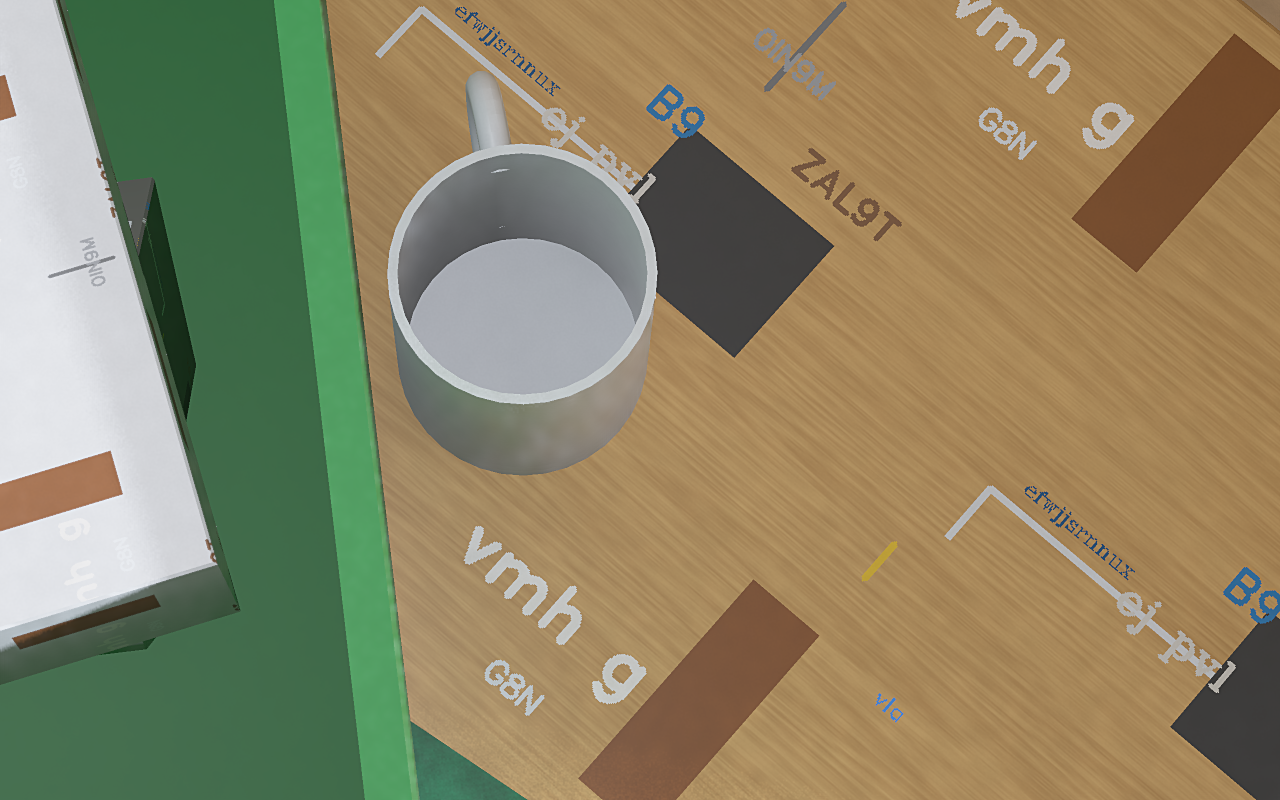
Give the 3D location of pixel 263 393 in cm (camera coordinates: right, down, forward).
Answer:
(-12.1, -0.2, 131.1)

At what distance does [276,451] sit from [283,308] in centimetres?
4.7

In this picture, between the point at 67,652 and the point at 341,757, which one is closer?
the point at 67,652

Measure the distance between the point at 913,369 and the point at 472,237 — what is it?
14.9 centimetres

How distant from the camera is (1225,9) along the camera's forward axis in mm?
1355

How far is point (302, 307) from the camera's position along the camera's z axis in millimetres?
1318

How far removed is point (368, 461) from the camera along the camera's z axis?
108.5 centimetres

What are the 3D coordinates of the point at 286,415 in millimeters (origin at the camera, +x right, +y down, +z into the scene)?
(-114, 5, 1310)

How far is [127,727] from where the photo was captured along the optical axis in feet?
4.21

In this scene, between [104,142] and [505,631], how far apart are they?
0.22 m

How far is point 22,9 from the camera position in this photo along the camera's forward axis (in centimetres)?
114.8

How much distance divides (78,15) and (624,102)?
18.2 cm

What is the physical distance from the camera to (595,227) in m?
1.28

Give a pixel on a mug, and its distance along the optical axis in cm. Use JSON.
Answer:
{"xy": [521, 300], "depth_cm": 132.1}

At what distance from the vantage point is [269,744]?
128.5cm

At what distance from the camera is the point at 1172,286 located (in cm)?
133.3

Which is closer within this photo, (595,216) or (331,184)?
(331,184)
